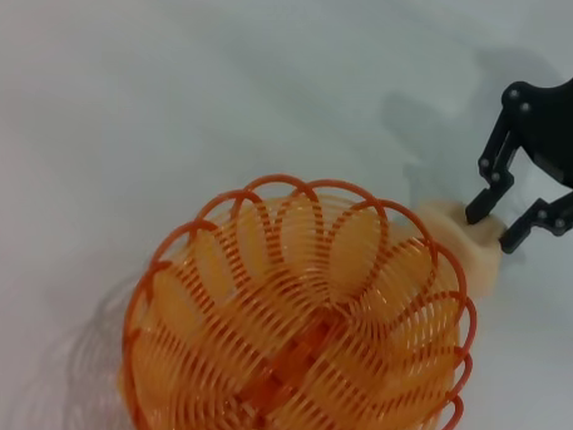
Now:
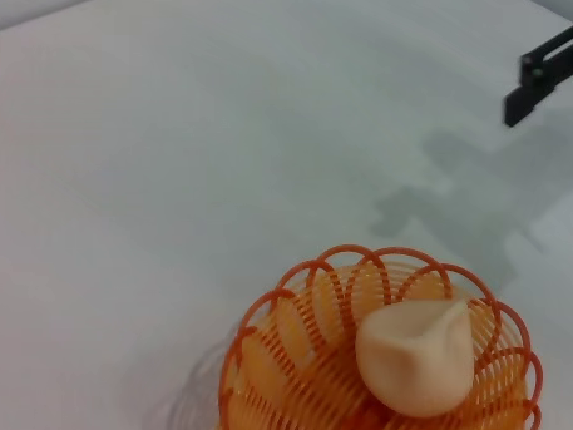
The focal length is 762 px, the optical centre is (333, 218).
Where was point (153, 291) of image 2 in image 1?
[60, 214]
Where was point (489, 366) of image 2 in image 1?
[422, 309]
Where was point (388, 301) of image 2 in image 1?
[320, 237]
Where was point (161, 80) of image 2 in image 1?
out of view
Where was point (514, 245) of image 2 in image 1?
[457, 183]
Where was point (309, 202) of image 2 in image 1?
[242, 125]
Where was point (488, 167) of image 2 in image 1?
[435, 99]
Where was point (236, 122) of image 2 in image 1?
[165, 31]
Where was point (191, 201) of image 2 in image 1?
[109, 116]
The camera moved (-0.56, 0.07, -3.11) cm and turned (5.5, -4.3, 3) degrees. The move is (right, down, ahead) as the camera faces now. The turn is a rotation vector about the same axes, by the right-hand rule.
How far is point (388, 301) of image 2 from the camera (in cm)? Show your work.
Match in image 1: (320, 237)
Lens distortion: small
With the camera's turn undone = (320, 237) rotated by (-5.5, 4.3, -3) degrees = (380, 310)
Parallax in y = 310 − 301 = 9 px, too small to triangulate
Depth by eye ≈ 39.5 cm
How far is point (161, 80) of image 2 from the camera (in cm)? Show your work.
Match in image 1: out of view, so can't triangulate
Depth by eye ≈ 52.6 cm
